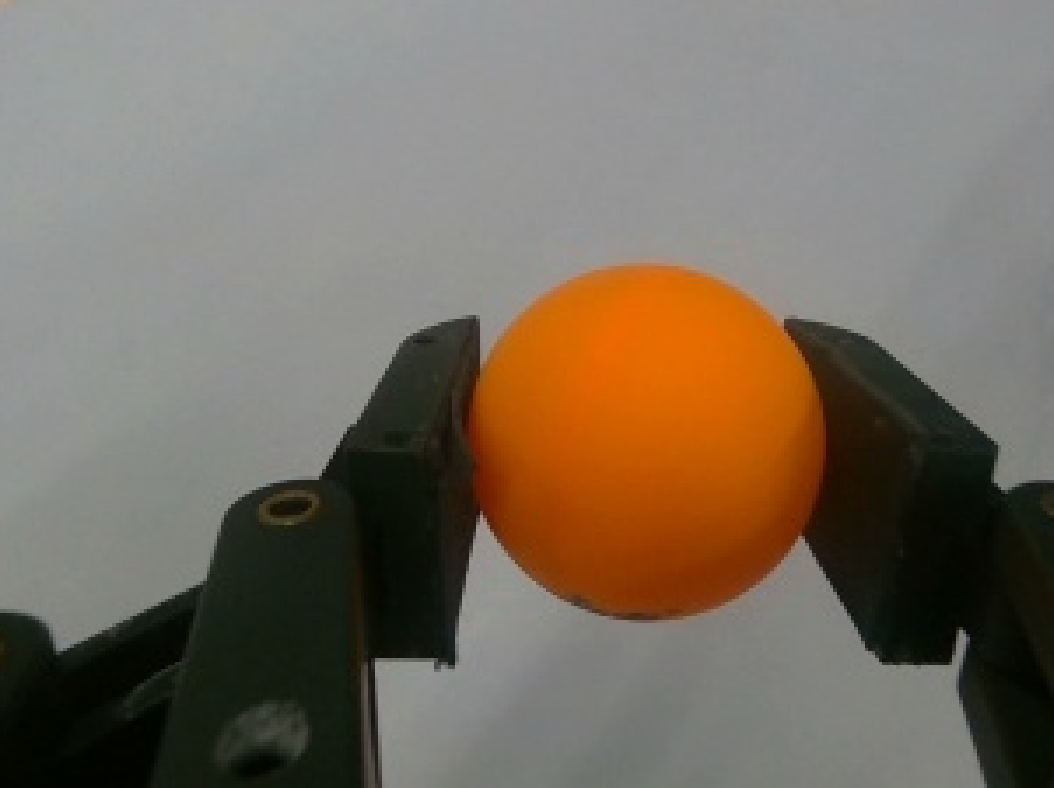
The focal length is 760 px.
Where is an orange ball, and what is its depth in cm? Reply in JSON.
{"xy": [649, 432], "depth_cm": 8.1}
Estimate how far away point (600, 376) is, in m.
0.083
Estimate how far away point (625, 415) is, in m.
0.081
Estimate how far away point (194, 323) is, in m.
0.218
